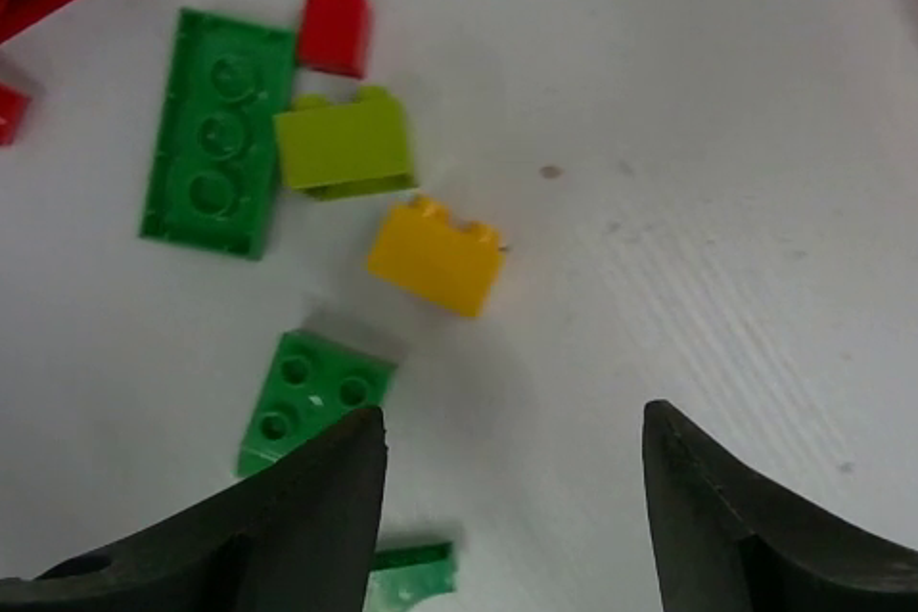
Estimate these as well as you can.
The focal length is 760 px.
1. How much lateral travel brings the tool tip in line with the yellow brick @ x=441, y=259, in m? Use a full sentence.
Taken left-right from the claw, the yellow brick @ x=441, y=259 is located 0.019m to the left.
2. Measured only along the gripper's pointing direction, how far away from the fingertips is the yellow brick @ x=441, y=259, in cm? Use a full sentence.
Looking down the gripper's axis, the fingertips are behind the yellow brick @ x=441, y=259 by 5.4cm.
